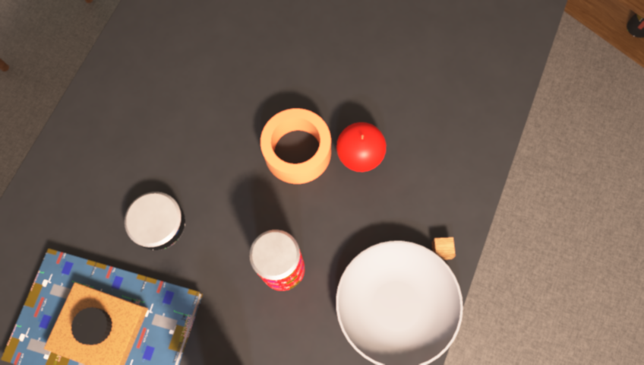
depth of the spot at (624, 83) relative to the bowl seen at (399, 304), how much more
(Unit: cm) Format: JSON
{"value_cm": 108.0}
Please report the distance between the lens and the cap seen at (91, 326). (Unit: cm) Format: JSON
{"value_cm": 77.8}
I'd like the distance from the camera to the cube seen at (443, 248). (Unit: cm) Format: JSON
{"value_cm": 83.4}
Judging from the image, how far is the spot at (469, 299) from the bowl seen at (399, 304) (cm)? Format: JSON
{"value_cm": 95.3}
